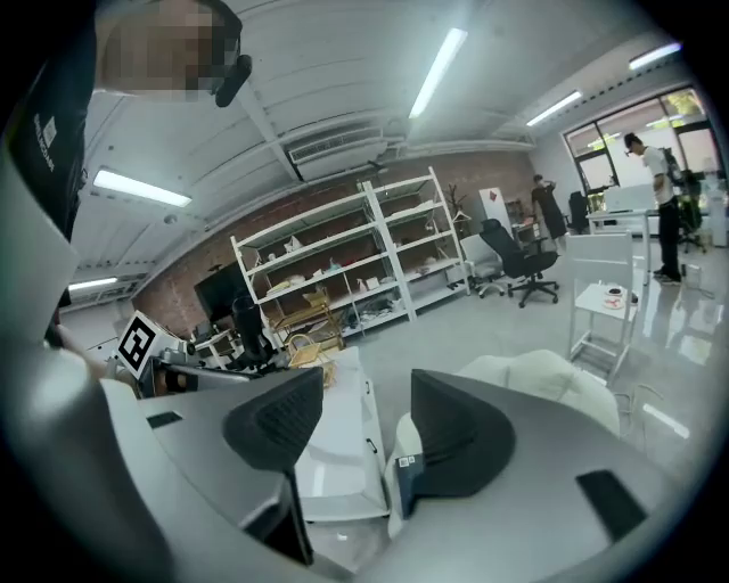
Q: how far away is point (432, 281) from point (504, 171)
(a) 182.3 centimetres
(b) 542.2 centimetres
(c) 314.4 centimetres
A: (c)
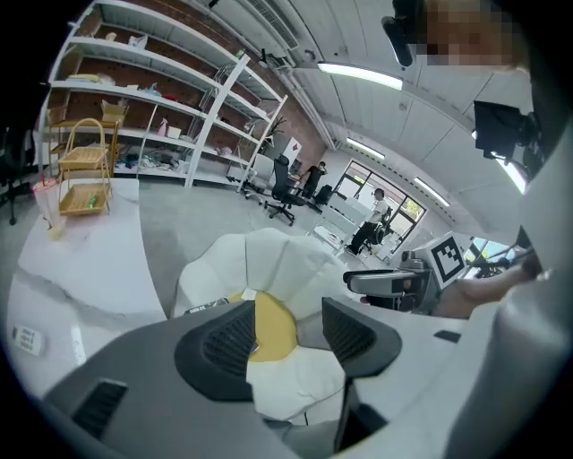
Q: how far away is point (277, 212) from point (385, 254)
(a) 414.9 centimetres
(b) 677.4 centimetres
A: (a)
